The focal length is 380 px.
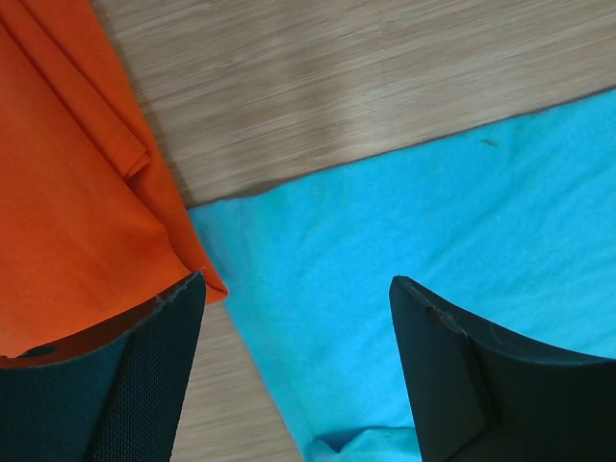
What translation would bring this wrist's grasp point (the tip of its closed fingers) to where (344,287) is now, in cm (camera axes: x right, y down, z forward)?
(2.6, 1.7, 10.0)

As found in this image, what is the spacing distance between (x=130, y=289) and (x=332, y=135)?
140 millimetres

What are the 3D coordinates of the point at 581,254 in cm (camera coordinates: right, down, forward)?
(17.7, 1.4, 24.3)

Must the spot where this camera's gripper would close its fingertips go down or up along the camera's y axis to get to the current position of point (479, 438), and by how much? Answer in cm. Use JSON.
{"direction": "down", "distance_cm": 2.4}

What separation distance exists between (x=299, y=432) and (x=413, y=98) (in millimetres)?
263

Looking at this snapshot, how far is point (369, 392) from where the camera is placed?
0.288m

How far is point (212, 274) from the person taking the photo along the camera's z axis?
228mm

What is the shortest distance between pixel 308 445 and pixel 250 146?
0.807ft

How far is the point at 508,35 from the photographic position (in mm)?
189

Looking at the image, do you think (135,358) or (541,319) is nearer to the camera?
(135,358)

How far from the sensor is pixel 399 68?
0.638 ft

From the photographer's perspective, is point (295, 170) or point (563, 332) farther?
point (563, 332)

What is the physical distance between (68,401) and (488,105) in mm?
220

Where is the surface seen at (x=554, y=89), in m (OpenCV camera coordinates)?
(0.132, -0.077, 0.201)

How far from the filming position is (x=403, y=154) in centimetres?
21.3

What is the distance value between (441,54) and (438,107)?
26 millimetres

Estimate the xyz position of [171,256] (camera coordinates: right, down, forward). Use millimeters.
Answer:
(-75, 13, 206)

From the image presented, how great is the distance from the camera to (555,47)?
192mm

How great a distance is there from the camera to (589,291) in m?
0.254

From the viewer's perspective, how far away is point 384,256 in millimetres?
240

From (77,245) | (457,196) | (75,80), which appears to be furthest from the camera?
(457,196)

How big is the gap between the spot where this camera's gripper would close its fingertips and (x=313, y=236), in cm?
8.5

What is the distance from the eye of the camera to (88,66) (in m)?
0.179

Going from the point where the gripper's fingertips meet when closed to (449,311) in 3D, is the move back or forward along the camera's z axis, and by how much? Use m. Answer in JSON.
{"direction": "back", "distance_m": 0.047}

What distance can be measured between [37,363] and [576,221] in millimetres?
274

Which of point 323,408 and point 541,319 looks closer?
point 541,319

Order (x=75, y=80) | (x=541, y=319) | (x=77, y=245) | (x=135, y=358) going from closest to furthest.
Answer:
(x=135, y=358) < (x=75, y=80) < (x=77, y=245) < (x=541, y=319)
